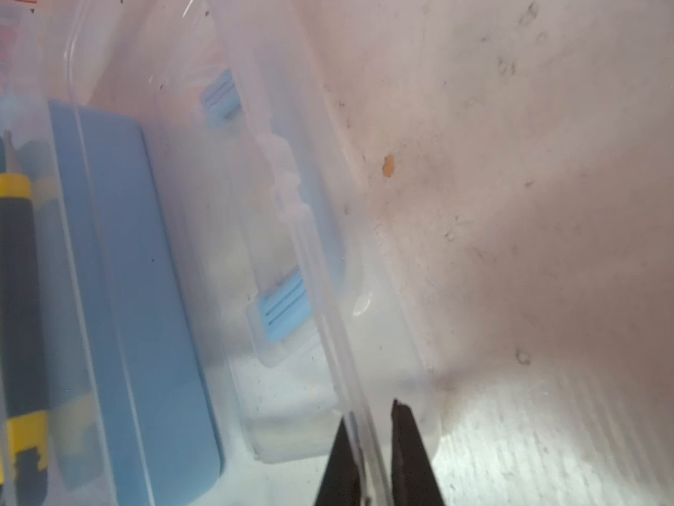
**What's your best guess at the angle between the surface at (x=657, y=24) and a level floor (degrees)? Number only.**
0

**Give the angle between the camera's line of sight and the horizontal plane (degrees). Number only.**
48

